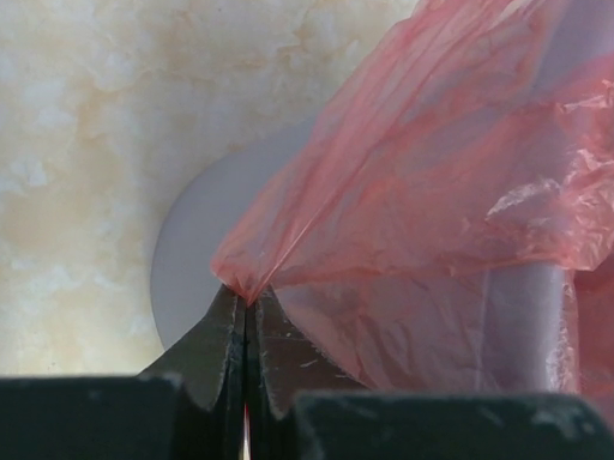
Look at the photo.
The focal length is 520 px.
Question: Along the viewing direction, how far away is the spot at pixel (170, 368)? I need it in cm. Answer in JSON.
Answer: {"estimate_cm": 8}

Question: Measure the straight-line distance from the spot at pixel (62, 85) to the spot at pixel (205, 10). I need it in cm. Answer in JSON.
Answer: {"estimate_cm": 11}

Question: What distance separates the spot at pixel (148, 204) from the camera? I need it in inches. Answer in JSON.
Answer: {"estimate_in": 13}

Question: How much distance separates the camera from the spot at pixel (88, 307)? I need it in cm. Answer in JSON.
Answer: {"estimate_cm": 30}

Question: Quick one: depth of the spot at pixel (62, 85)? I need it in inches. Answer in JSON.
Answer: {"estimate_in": 11}

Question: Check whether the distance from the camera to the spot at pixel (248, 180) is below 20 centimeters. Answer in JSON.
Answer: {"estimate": false}

